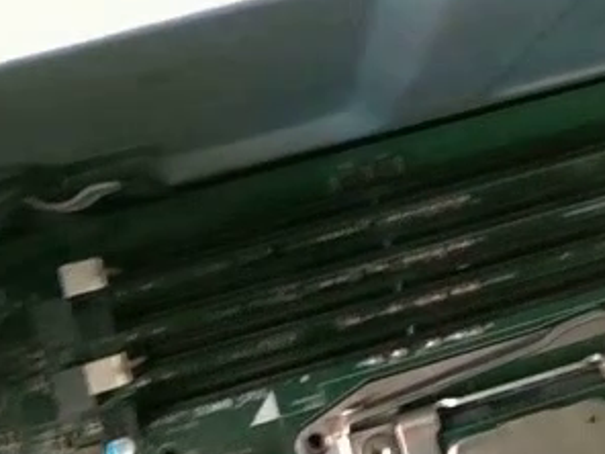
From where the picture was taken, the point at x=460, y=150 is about 19 centimeters away.
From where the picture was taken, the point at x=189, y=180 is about 19 centimeters away.
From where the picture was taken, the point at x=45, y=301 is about 19 centimeters away.
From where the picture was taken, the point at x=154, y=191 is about 19 centimeters away.
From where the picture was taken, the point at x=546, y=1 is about 11 centimeters away.
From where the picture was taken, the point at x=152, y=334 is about 18 centimeters away.
